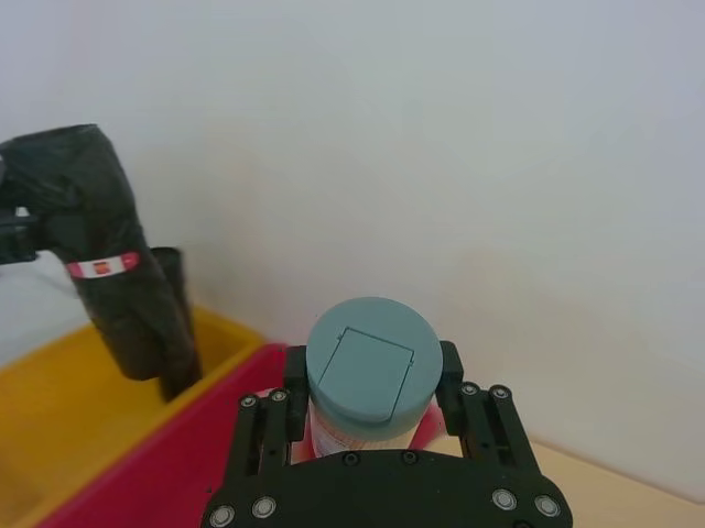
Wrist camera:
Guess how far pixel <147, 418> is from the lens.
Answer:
Roughly 42.7 centimetres
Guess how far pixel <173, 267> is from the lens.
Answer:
Roughly 37.4 centimetres
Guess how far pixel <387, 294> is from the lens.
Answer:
Roughly 34.2 centimetres
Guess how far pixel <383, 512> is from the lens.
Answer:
Roughly 9.5 centimetres
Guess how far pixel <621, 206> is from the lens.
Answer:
Roughly 22.8 centimetres
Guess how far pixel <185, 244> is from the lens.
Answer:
Roughly 46.0 centimetres
